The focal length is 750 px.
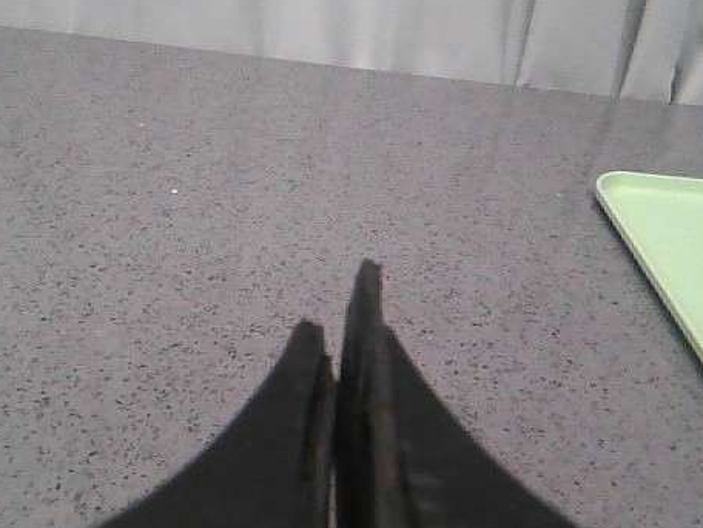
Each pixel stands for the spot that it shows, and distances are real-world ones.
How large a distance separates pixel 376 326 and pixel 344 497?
0.03m

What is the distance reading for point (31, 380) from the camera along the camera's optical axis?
0.35 meters

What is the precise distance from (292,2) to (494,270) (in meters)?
0.38

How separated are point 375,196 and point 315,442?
45.0 cm

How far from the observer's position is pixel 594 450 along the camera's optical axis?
360 millimetres

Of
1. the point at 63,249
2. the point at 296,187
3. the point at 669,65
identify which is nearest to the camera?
the point at 63,249

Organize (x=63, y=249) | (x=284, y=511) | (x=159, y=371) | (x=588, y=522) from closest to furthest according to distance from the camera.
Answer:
1. (x=284, y=511)
2. (x=588, y=522)
3. (x=159, y=371)
4. (x=63, y=249)

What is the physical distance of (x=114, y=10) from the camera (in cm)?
71.4

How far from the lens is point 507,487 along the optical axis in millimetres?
77

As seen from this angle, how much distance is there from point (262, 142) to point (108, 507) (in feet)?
1.12

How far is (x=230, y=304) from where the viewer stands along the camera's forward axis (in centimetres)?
41.5

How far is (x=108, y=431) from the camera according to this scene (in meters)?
0.33

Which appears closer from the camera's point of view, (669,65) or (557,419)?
(557,419)

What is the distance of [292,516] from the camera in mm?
68

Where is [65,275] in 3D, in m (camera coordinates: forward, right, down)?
(0.417, -0.157, 0.006)

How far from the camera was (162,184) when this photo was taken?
51.3 cm

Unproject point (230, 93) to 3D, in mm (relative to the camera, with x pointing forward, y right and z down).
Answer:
(657, -107, -150)

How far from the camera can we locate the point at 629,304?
18.23 inches

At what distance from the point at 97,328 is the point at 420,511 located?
342mm

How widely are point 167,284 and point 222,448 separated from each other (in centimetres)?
35.1

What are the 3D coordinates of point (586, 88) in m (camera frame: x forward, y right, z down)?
(0.771, 0.242, -0.180)

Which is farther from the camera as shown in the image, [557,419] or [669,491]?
[557,419]
